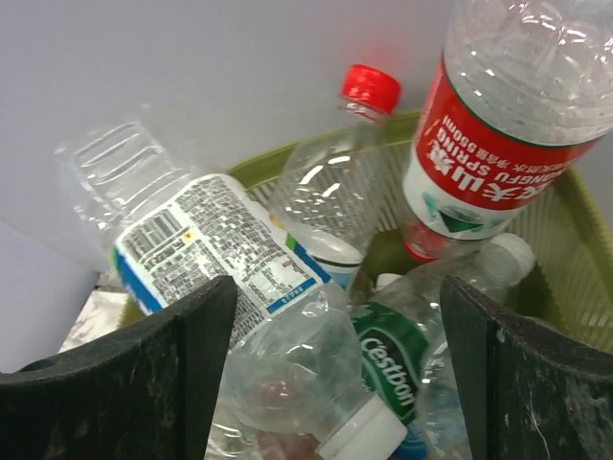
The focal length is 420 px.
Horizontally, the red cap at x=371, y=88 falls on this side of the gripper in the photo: right
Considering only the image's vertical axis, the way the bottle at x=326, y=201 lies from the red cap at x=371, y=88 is down.
